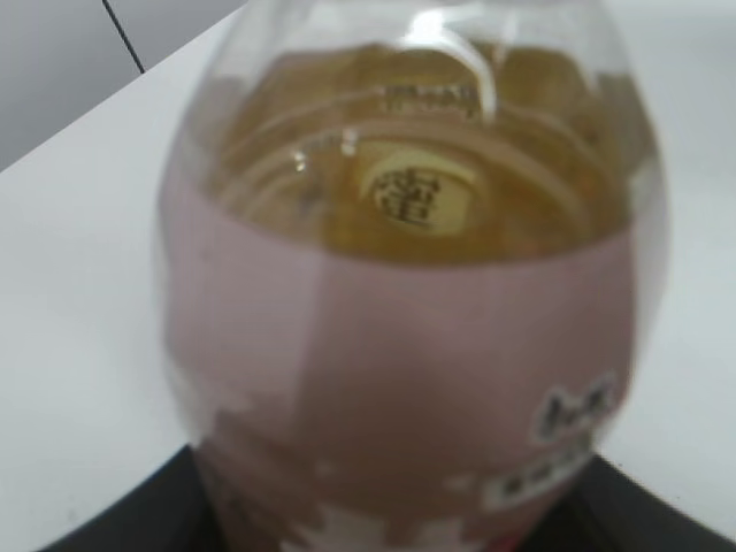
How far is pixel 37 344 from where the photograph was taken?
27.5cm

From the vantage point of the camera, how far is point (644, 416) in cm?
19.9

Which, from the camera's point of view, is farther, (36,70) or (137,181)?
(36,70)

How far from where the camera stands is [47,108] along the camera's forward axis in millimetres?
479

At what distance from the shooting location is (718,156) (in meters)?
0.270

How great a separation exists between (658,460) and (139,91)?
411 mm

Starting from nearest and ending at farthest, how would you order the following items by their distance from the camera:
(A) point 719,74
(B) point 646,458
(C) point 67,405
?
(B) point 646,458
(C) point 67,405
(A) point 719,74

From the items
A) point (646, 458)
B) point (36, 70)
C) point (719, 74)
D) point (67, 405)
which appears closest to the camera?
point (646, 458)

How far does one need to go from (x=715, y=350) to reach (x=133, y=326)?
0.246 metres

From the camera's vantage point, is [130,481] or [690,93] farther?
[690,93]

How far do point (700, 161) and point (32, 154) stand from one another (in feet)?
1.357

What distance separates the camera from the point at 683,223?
248mm

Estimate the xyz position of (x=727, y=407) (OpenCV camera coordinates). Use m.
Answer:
(0.123, 0.051, 0.195)

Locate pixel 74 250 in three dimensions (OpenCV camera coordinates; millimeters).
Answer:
(-164, -4, 319)

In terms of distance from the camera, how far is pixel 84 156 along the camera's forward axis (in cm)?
38.4

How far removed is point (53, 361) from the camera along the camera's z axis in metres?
0.266

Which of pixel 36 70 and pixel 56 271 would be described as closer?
pixel 56 271

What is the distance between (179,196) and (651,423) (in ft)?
0.881

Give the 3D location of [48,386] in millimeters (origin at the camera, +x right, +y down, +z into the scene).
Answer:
(-143, 58, 256)

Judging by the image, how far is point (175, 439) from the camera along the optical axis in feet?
0.748

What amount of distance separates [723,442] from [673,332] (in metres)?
0.043

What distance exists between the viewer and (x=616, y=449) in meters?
0.193

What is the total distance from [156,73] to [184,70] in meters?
0.025
